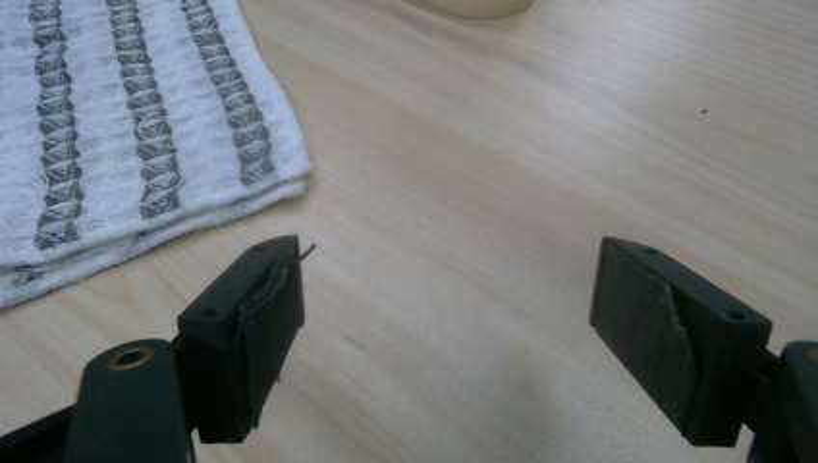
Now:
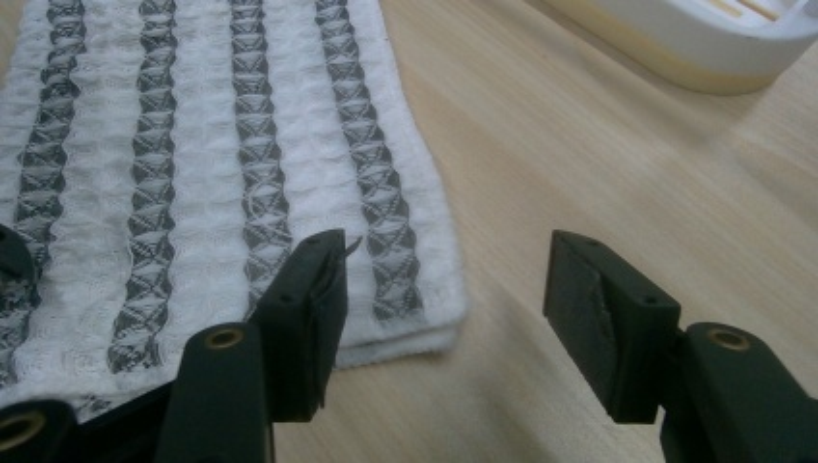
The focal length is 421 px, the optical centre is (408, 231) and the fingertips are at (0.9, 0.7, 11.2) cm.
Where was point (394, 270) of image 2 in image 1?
[255, 155]
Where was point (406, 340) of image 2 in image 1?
[266, 194]
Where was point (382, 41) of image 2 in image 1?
[236, 16]
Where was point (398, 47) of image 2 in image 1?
[250, 20]
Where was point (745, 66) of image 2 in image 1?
out of view
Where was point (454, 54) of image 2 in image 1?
[294, 19]
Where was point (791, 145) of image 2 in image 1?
[541, 41]
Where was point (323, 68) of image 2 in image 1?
[190, 39]
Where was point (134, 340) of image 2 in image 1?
[55, 227]
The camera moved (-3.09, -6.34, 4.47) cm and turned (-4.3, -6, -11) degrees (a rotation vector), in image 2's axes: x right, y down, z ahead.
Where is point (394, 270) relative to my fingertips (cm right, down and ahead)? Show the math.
Match in image 1: (255, 155)
Lens distortion: small
Corrected for the turn = (255, 155) rotated by (4.3, 6, 11) degrees = (321, 101)
Parallax in y = 101 − 270 = -169 px
Pixels from centre = 101 − 231 = -130 px
Depth = (focal length × move down − pixels from centre × move ahead) / parallax = (421 × (-6.34) − (-130) × 4.47) / (-169) = (-2669.14 − (-581.1)) / (-169) = -2088.04 / (-169) = 12.4 cm
Right of the camera = (x − centre x) × depth / focal length = (394 − 408) × 12.4 / 421 = -0.4 cm
Down from the camera = (y − centre y) × depth / focal length = (270 − 231) × 12.4 / 421 = 1.1 cm
Offset = (right, down, depth) − fingertips = (-0.4, 1.1, 12.4) − (0.9, 0.7, 11.2) = (-1.3, 0.4, 1.2) cm
Would closing now pinch that exact spot? maybe
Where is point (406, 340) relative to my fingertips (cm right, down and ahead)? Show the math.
Match in image 1: (266, 194)
Lens distortion: small
Corrected for the turn = (266, 194) rotated by (4.3, 6, 11) degrees = (324, 142)
Parallax in y = 142 − 340 = -198 px
Pixels from centre = 142 − 231 = -89 px
Depth = (focal length × move down − pixels from centre × move ahead) / parallax = (421 × (-6.34) − (-89) × 4.47) / (-198) = (-2669.14 − (-397.83)) / (-198) = -2271.31 / (-198) = 11.5 cm
Right of the camera = (x − centre x) × depth / focal length = (406 − 408) × 11.5 / 421 = -0.1 cm
Down from the camera = (y − centre y) × depth / focal length = (340 − 231) × 11.5 / 421 = 3.0 cm
Offset = (right, down, depth) − fingertips = (-0.1, 3.0, 11.5) − (0.9, 0.7, 11.2) = (-1.0, 2.3, 0.3) cm
Would closing now pinch that exact spot? no
